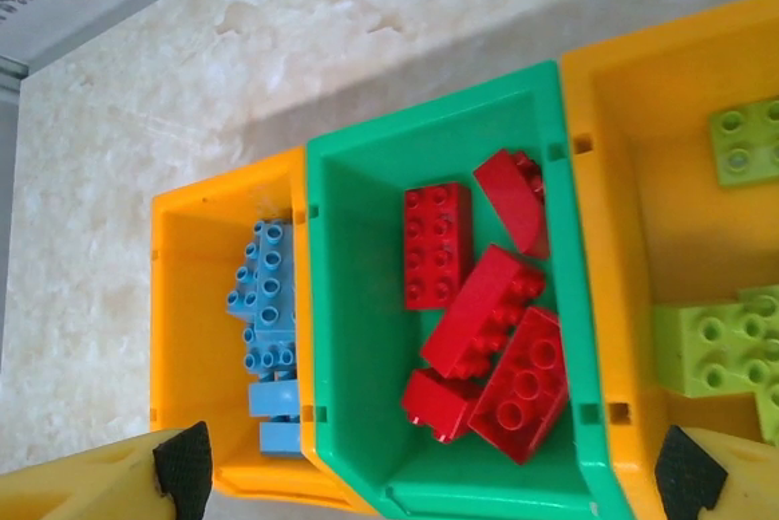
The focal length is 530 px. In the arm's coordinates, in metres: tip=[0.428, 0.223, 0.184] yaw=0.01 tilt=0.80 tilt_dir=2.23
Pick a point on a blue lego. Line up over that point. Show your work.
Blue lego: pixel (275, 397)
Spot straight below the gripper: (579, 402)
Gap right in the image ≈ -0.186 m
Gap up in the image ≈ -0.011 m
Image right, in the arm's axes = (cos(yaw), sin(yaw)) = (cos(0.01), sin(0.01)) = (1.000, 0.010)
Image up, in the arm's axes = (-sin(yaw), cos(yaw)) = (-0.010, 1.000)
Move = gap right × image right + gap up × image up = -0.186 × (1.000, 0.010) + (-0.011) × (-0.010, 1.000) = (-0.186, -0.013) m
Target = tip + move = (0.428, 0.223) + (-0.186, -0.013) = (0.242, 0.210) m
Length of the move = √((-0.186)² + (-0.013)²) = 0.186 m
Lined up before moving (within 0.02 m)? 0.186 ≥ 0.02, so no
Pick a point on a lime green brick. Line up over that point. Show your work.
Lime green brick: pixel (759, 137)
Spot straight below the gripper: (579, 402)
Gap right in the image ≈ 0.059 m
Gap up in the image ≈ 0.100 m
Image right, in the arm's axes = (cos(yaw), sin(yaw)) = (cos(0.01), sin(0.01)) = (1.000, 0.010)
Image up, in the arm's axes = (-sin(yaw), cos(yaw)) = (-0.010, 1.000)
Move = gap right × image right + gap up × image up = 0.059 × (1.000, 0.010) + 0.100 × (-0.010, 1.000) = (0.058, 0.101) m
Target = tip + move = (0.428, 0.223) + (0.058, 0.101) = (0.486, 0.324) m
Length of the move = √(0.058² + 0.101²) = 0.116 m
Lined up before moving (within 0.02 m)? 0.116 ≥ 0.02, so no
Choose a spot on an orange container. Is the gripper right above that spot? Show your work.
Orange container: pixel (204, 220)
Spot straight below the gripper: (579, 402)
Gap right in the image ≈ -0.228 m
Gap up in the image ≈ 0.092 m
Image right, in the arm's axes = (cos(yaw), sin(yaw)) = (cos(0.01), sin(0.01)) = (1.000, 0.010)
Image up, in the arm's axes = (-sin(yaw), cos(yaw)) = (-0.010, 1.000)
Move = gap right × image right + gap up × image up = -0.228 × (1.000, 0.010) + 0.092 × (-0.010, 1.000) = (-0.229, 0.090) m
Target = tip + move = (0.428, 0.223) + (-0.229, 0.090) = (0.199, 0.313) m
Length of the move = √((-0.229)² + 0.090²) = 0.246 m
Lined up (within 0.02 m)? 0.246 ≥ 0.02, so no
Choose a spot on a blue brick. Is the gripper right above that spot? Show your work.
Blue brick: pixel (277, 434)
Spot straight below the gripper: (579, 402)
Gap right in the image ≈ -0.184 m
Gap up in the image ≈ -0.032 m
Image right, in the arm's axes = (cos(yaw), sin(yaw)) = (cos(0.01), sin(0.01)) = (1.000, 0.010)
Image up, in the arm's axes = (-sin(yaw), cos(yaw)) = (-0.010, 1.000)
Move = gap right × image right + gap up × image up = -0.184 × (1.000, 0.010) + (-0.032) × (-0.010, 1.000) = (-0.184, -0.034) m
Target = tip + move = (0.428, 0.223) + (-0.184, -0.034) = (0.244, 0.189) m
Length of the move = √((-0.184)² + (-0.034)²) = 0.187 m
Lined up (within 0.02 m)? 0.187 ≥ 0.02, so no
